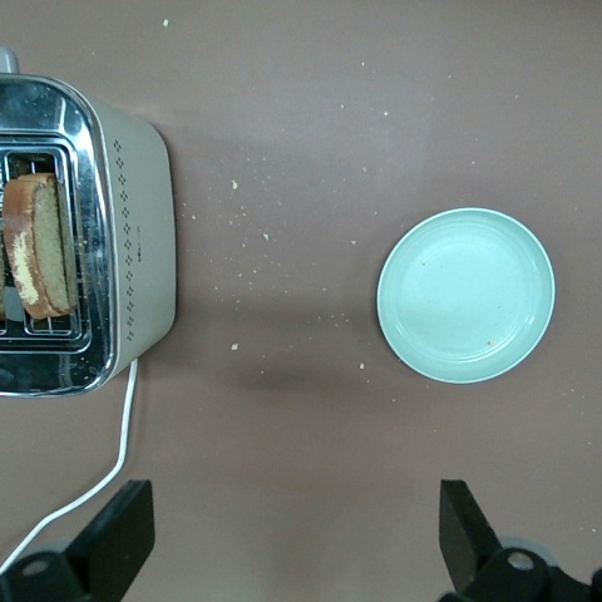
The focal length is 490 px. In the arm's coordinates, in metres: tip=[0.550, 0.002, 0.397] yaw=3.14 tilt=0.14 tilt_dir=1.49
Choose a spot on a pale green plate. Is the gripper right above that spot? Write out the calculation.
Pale green plate: pixel (465, 295)
Going straight down, the gripper lands at: (323, 281)
Error right in the image ≈ 0.163 m
Error up in the image ≈ -0.018 m
Image right, in the arm's axes = (cos(yaw), sin(yaw)) = (cos(3.14), sin(3.14)) = (-1.000, 0.002)
Image up, in the arm's axes = (-sin(yaw), cos(yaw)) = (-0.002, -1.000)
Move = error right * image right + error up * image up = 0.163 * (-1.000, 0.002) + (-0.018) * (-0.002, -1.000) = (-0.163, 0.018) m
Goal = tip + move = (0.550, 0.002) + (-0.163, 0.018) = (0.387, 0.020) m
Distance to move = sqrt((-0.163)^2 + 0.018^2) = 0.164 m
Lined up (within 0.02 m)? 0.164 >= 0.02, so no
